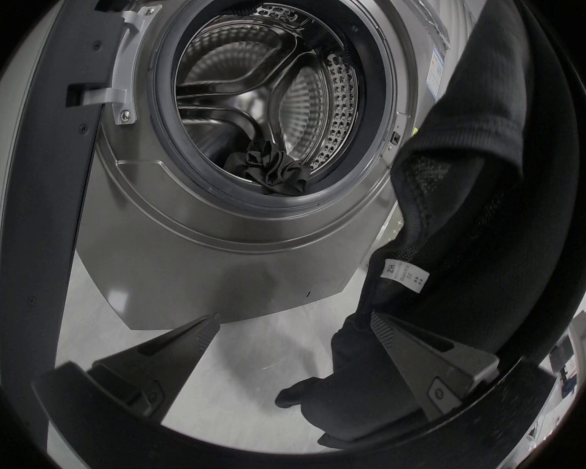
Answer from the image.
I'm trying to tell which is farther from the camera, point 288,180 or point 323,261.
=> Point 323,261 is more distant.
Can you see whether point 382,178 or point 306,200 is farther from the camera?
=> That's point 382,178.
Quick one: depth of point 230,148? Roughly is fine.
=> Its depth is about 395 millimetres.
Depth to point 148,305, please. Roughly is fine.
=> Depth: 211 millimetres.
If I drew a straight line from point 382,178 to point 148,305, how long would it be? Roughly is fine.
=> ~490 millimetres
